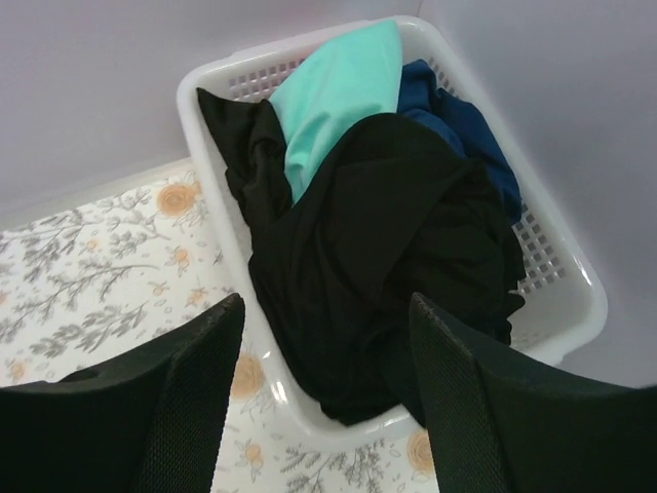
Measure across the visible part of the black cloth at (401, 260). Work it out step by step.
True size ≈ 19.4 cm
Opposite edges: (290, 366), (488, 179)
Size in the image = √((488 - 290)² + (366 - 179)²) = 272 px
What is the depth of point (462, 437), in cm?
9.0
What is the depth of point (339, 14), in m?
0.38
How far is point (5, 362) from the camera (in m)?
0.37
